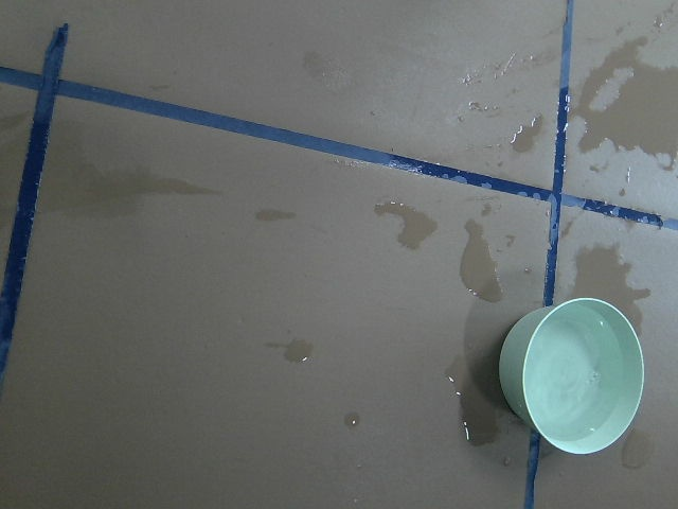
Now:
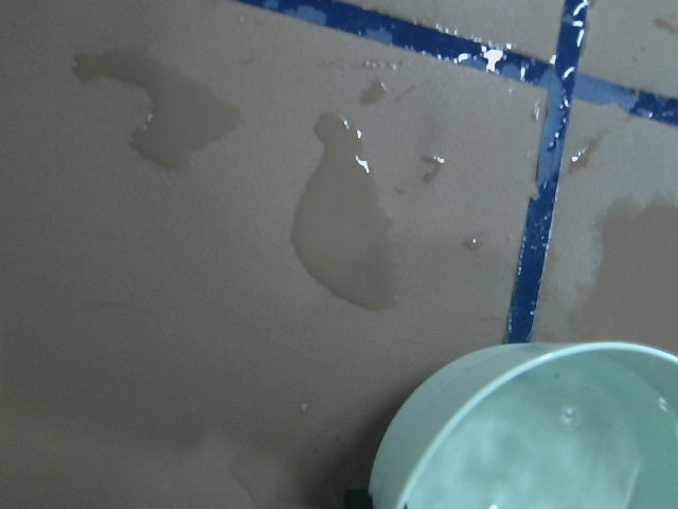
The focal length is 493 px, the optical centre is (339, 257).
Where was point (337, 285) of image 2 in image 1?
[478, 293]
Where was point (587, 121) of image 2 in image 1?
[567, 214]
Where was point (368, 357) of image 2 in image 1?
[492, 323]
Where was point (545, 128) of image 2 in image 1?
[551, 218]
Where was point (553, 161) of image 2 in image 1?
[555, 232]
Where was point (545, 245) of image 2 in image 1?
[555, 269]
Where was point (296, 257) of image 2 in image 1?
[462, 282]
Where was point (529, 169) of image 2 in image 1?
[546, 237]
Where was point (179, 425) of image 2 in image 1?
[425, 357]
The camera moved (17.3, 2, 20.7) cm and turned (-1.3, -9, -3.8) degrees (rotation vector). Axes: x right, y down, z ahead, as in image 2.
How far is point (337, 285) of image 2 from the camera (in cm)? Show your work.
Match in image 1: (478, 293)
Lens distortion: small
With the camera's turn undone = (478, 293) rotated by (1.3, 9, 3.8) degrees = (563, 296)
Disparity in x = 563 - 337 = 226 px
Pixels from centre = 563 - 339 = 224 px
Depth = (focal length * move right - pixels from centre * move ahead) / disparity = (493 * 17.3 - 224 * 20.7) / 226 = (8528.9 - 4636.8) / 226 = 3892.1 / 226 = 17.2 cm
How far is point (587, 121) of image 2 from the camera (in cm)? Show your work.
Match in image 1: (567, 214)
Lens distortion: small
With the camera's turn undone = (567, 214) rotated by (1.3, 9, 3.8) degrees = (673, 218)
Disparity in y = 218 - 121 = 97 px
Pixels from centre = 218 - 257 = -39 px
Depth = (focal length * move down - pixels from centre * move ahead) / disparity = (493 * 2 - (-39) * 20.7) / 97 = (986 - (-807.3)) / 97 = 1793.3 / 97 = 18.5 cm
